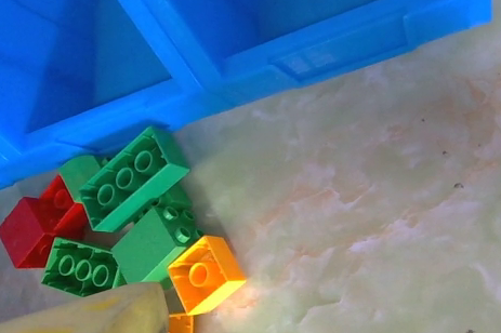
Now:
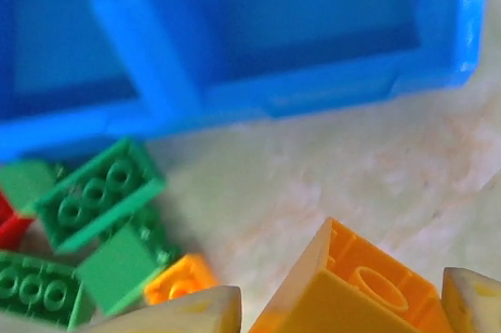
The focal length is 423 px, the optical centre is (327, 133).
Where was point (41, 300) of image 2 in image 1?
[90, 280]
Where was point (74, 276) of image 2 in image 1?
[113, 258]
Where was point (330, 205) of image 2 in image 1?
[345, 184]
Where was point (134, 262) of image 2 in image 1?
[157, 241]
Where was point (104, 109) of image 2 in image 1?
[127, 100]
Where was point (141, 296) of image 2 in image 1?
[166, 274]
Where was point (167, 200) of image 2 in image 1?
[197, 189]
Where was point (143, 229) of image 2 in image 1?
[167, 211]
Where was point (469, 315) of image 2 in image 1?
on the gripper
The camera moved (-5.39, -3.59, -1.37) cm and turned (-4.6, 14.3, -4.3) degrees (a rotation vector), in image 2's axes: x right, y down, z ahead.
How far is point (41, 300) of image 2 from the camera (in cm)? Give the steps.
In image 1: (90, 280)
Lens distortion: small
With the camera's turn undone = (90, 280) rotated by (4.6, -14.3, 4.3) degrees = (-78, 243)
Parallax in x = -78 - 41 = -119 px
Pixels from centre = -78 - 327 = -405 px
Depth = (focal length × move right - pixels from centre × move ahead) / parallax = (423 × (-5.39) - (-405) × (-1.37)) / (-119) = (-2279.97 - 554.85) / (-119) = -2834.82 / (-119) = 23.8 cm
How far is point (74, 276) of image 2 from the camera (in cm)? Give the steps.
In image 1: (113, 258)
Lens distortion: small
With the camera's turn undone = (113, 258) rotated by (4.6, -14.3, 4.3) degrees = (-45, 218)
Parallax in x = -45 - 74 = -119 px
Pixels from centre = -45 - 327 = -372 px
Depth = (focal length × move right - pixels from centre × move ahead) / parallax = (423 × (-5.39) - (-372) × (-1.37)) / (-119) = (-2279.97 - 509.64) / (-119) = -2789.61 / (-119) = 23.4 cm
